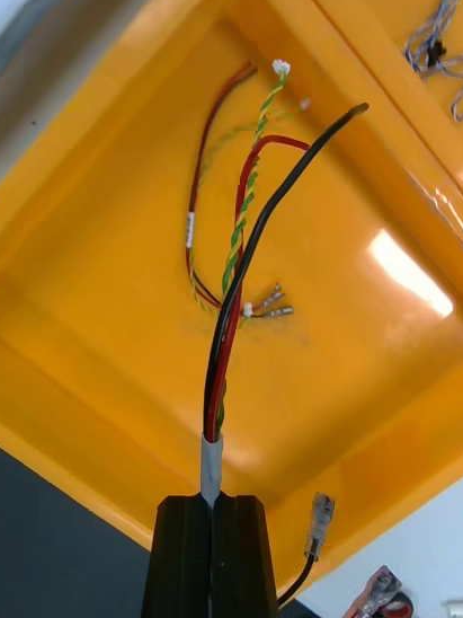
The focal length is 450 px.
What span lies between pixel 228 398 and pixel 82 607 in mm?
272

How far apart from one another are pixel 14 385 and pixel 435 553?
0.409m

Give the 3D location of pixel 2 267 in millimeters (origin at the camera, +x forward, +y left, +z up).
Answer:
(301, 159, 29)

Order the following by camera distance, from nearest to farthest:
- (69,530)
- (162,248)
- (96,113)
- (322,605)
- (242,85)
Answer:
1. (96,113)
2. (242,85)
3. (162,248)
4. (69,530)
5. (322,605)

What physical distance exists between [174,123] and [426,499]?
1.001 ft

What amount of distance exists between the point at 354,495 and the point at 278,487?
0.068 metres

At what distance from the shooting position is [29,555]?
0.402 metres

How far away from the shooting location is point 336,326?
0.336 meters

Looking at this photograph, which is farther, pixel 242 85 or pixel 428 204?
pixel 242 85

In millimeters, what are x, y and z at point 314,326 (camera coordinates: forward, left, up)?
(335, -62, -13)

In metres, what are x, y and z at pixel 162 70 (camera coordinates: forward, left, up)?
(0.253, 0.040, 0.140)

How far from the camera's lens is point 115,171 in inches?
11.18

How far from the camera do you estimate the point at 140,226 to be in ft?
0.976

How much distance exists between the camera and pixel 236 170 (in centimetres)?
28.9

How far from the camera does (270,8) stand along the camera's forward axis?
0.672 feet

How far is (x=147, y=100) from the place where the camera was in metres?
0.269

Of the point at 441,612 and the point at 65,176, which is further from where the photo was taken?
the point at 441,612

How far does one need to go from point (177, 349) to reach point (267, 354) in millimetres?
68

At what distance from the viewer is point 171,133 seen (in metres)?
0.278

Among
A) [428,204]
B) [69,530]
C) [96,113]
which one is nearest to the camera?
[96,113]

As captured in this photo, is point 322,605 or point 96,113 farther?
point 322,605

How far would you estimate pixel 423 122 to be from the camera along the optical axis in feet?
0.742

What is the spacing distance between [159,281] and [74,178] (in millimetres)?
88
